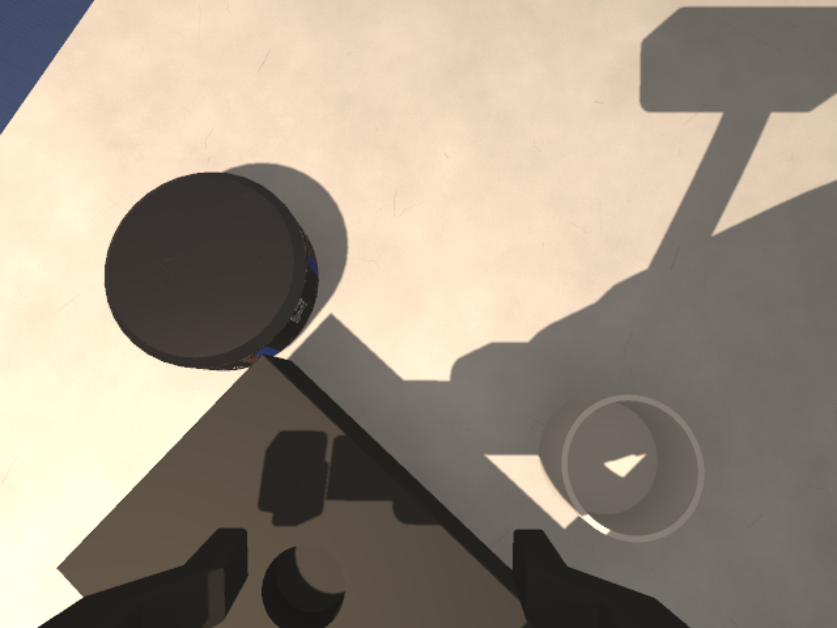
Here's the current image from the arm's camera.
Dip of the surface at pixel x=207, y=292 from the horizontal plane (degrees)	0
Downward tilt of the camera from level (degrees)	81
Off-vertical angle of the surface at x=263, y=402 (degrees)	90
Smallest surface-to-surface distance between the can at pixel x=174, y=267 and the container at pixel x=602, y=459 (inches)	5
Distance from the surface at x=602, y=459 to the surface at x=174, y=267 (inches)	8
